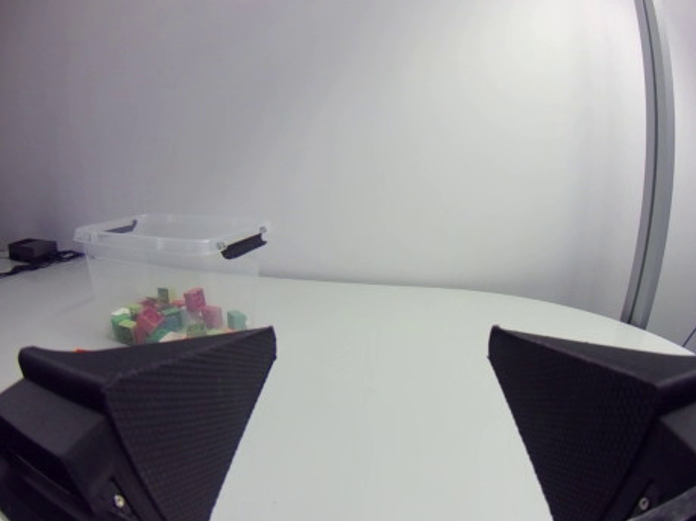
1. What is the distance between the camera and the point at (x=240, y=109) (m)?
0.754
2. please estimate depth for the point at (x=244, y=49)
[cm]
71.3
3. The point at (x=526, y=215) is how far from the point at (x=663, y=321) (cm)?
62.9
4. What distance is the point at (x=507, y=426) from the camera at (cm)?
31.5
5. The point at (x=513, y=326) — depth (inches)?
22.3
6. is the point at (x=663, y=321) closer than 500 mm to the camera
No
